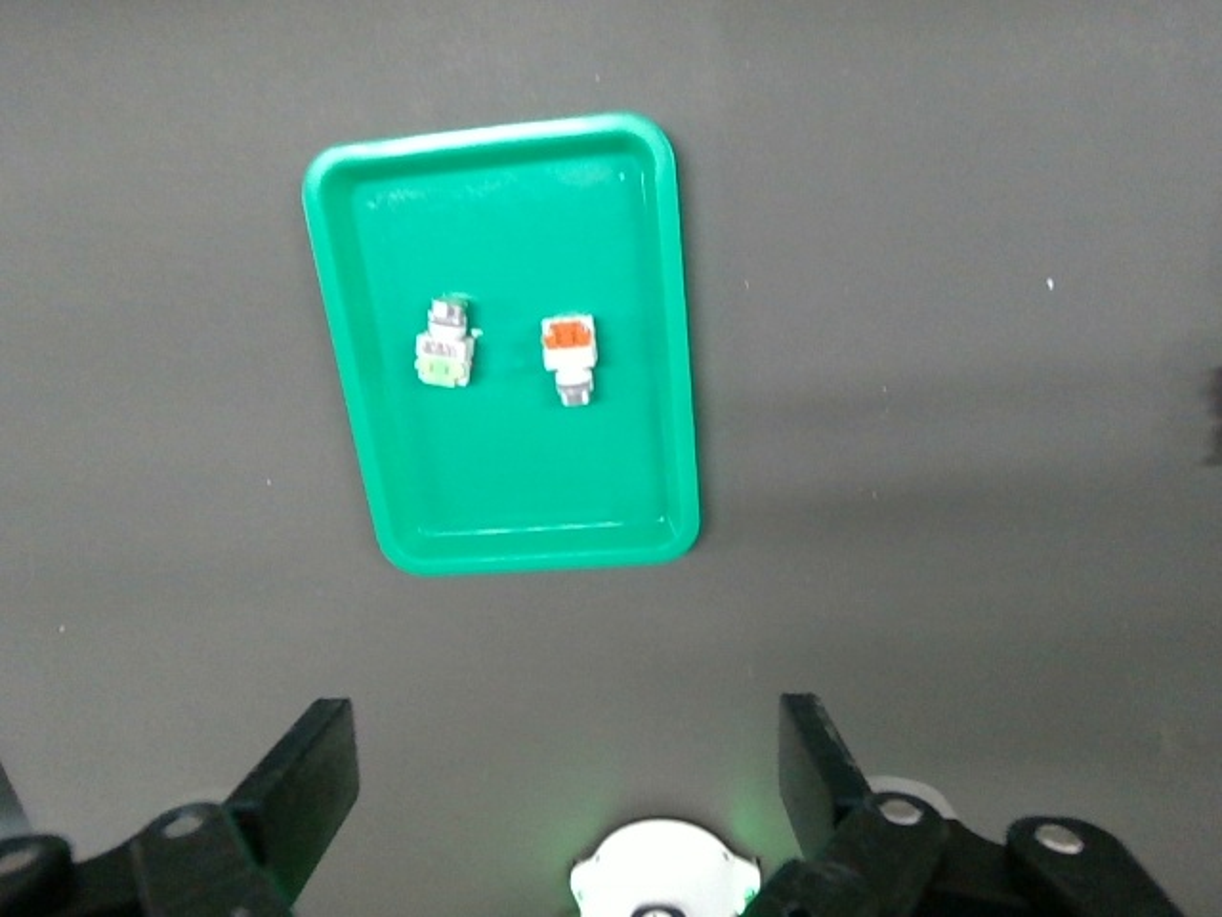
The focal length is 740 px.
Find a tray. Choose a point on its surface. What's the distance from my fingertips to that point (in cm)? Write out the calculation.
Where the fingertips would meet: pixel (570, 746), depth: about 16.4 cm
Tray: pixel (548, 218), depth: about 54.0 cm
Forward = object depth - fingertip depth = 54.0 - 16.4 = 37.6 cm
Right of the fingertips: about -3.9 cm
Down from the fingertips: about -24.3 cm
Straight-line distance = sqrt(forward^2 + right^2 + down^2) = sqrt(37.6^2 + (-3.9)^2 + (-24.3)^2) = 44.9 cm
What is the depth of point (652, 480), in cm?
60.1
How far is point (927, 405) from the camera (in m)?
0.566
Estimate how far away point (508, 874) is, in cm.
75.8
